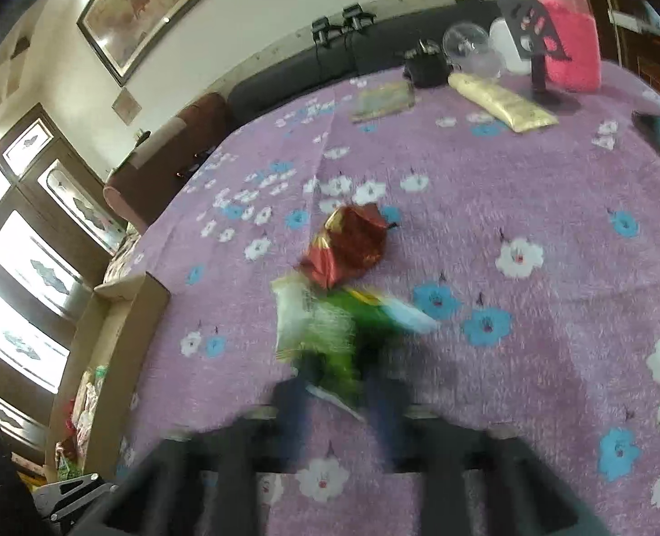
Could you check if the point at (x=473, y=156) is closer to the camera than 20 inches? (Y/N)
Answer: Y
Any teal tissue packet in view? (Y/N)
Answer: N
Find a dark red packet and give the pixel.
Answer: (x=348, y=247)
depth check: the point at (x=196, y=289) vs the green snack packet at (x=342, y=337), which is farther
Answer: It would be the point at (x=196, y=289).
